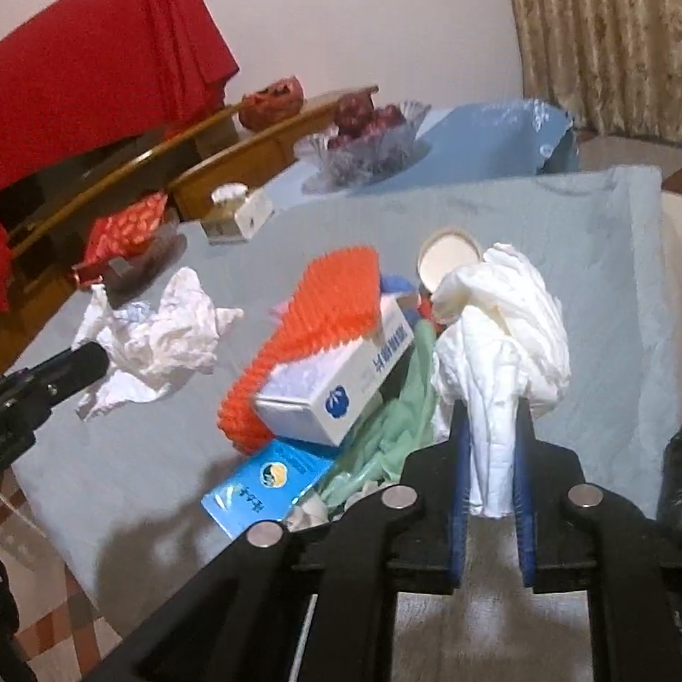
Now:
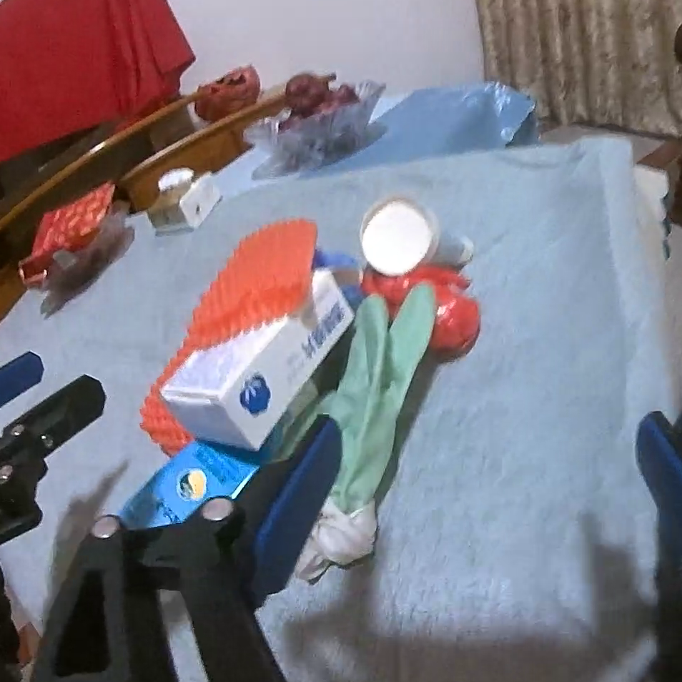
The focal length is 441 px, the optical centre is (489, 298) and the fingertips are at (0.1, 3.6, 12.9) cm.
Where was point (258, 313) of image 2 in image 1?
[336, 334]
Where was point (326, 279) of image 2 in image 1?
[391, 304]
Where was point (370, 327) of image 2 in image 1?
[426, 344]
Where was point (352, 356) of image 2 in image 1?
[410, 369]
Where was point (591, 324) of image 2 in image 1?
[615, 345]
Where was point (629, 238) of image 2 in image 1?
[652, 267]
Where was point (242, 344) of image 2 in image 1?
[324, 361]
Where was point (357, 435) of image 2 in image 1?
[415, 436]
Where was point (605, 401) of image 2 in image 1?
[623, 411]
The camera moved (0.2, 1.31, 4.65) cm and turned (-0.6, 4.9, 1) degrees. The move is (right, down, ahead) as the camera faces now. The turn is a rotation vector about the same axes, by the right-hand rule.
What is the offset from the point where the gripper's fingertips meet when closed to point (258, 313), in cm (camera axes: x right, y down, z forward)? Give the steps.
In image 1: (336, 334)
Lens distortion: too large to triangulate
Estimated depth ≈ 19.1 cm
Right of the camera ≈ -11.1 cm
Down from the camera ≈ 0.7 cm
Offset = (right, down, depth) - fingertips = (-11.1, 0.7, 19.1) - (0.1, 3.6, 12.9) = (-11.2, -2.9, 6.2) cm
Between the fingers? no
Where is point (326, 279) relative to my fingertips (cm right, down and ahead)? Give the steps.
In image 1: (391, 304)
Lens distortion: too large to triangulate
Estimated depth ≈ 22.5 cm
Right of the camera ≈ -8.8 cm
Down from the camera ≈ -1.1 cm
Offset = (right, down, depth) - fingertips = (-8.8, -1.1, 22.5) - (0.1, 3.6, 12.9) = (-8.9, -4.7, 9.6) cm
Between the fingers? no
